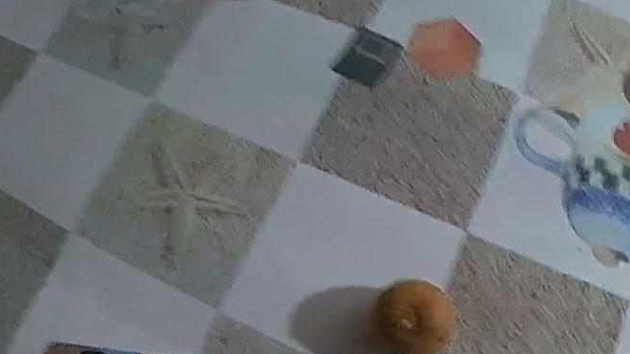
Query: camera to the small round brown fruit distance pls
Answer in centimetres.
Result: 17.4
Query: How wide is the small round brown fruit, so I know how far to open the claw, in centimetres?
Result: 2.4
